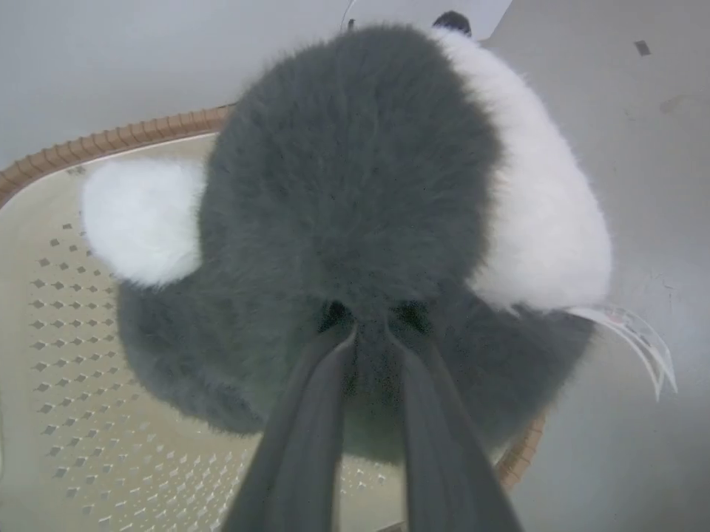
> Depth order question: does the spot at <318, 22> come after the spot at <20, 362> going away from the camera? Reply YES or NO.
YES
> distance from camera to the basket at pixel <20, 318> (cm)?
The basket at pixel <20, 318> sits about 22.1 centimeters away.
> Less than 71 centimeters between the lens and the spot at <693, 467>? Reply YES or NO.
YES
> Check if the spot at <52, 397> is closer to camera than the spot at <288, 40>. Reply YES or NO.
YES
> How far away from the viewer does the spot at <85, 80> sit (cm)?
Around 25.5 centimeters.
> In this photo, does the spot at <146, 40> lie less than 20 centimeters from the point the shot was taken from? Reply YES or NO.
NO
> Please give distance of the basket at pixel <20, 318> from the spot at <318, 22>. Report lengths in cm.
Around 27.9 centimeters.
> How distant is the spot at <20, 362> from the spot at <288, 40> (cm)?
Straight line: 27.9 centimeters.
